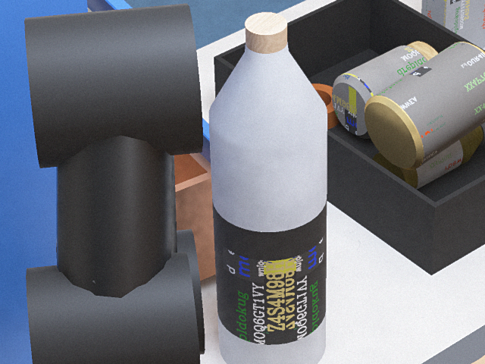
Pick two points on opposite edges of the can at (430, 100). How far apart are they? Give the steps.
Actual size ≈ 7.3 cm
Edge pixels: (411, 70), (457, 140)
Apparent size = sqrt((457 - 411)^2 + (140 - 70)^2) = 84 px
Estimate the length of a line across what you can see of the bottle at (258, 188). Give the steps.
Actual size ≈ 8.6 cm
Edge pixels: (212, 188), (326, 188)
Apparent size = 326 - 212 = 114 px
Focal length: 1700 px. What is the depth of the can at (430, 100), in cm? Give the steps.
Distance from the camera = focal length * actual size / apparent size = 1700 * 7.3 / 84 = 147.7 cm
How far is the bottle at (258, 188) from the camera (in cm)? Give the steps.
Distance from the camera = focal length * actual size / apparent size = 1700 * 8.6 / 114 = 128.2 cm
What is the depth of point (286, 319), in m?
1.330
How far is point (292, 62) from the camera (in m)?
1.229
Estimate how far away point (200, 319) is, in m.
1.139
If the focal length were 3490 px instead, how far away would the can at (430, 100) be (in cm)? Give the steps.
Distance from the camera = focal length * actual size / apparent size = 3490 * 7.3 / 84 = 303.3 cm
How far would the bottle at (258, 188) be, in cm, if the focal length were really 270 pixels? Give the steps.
Distance from the camera = focal length * actual size / apparent size = 270 * 8.6 / 114 = 20.4 cm
